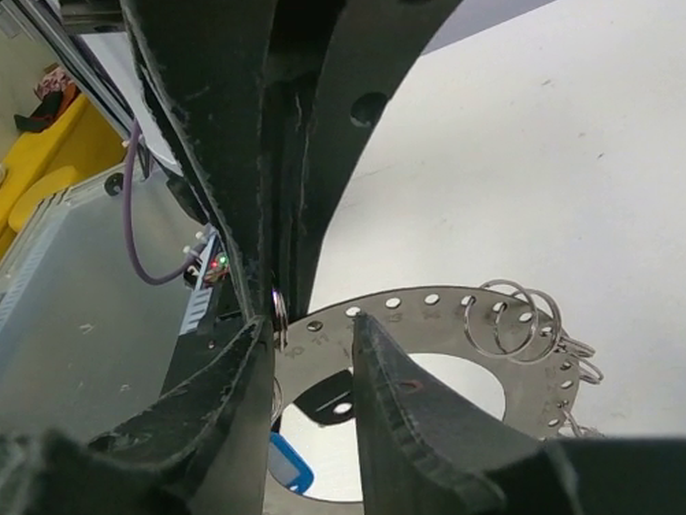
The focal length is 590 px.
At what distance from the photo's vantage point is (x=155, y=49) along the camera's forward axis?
88 millimetres

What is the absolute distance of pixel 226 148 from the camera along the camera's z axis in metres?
0.115

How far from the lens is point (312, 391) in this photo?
185 mm

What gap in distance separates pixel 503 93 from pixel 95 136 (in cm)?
274.2

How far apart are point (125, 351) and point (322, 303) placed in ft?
0.758

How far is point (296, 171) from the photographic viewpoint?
12.8cm

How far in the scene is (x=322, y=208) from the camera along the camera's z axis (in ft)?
0.456

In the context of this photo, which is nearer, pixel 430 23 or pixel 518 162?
pixel 430 23

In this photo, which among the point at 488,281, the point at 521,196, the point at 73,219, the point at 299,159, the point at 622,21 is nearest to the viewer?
the point at 299,159

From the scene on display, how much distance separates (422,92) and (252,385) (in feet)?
2.051

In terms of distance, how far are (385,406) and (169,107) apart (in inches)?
2.48

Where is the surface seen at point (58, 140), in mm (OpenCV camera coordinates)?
(-1353, -556, 2733)

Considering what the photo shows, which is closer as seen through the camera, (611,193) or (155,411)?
(155,411)

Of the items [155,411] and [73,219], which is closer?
[155,411]

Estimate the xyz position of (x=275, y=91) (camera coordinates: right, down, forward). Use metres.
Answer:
(-0.013, -0.032, 0.113)

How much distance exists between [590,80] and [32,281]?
74.9cm

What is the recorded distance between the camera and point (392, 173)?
1.964 ft

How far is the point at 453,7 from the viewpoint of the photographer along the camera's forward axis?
0.096m

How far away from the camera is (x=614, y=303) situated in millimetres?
388

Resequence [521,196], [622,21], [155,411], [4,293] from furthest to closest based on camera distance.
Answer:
[4,293]
[622,21]
[521,196]
[155,411]

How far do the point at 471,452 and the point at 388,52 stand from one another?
0.069m

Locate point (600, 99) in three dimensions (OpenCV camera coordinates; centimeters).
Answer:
(22.8, -14.1, 53.2)

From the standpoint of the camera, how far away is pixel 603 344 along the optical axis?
0.373m
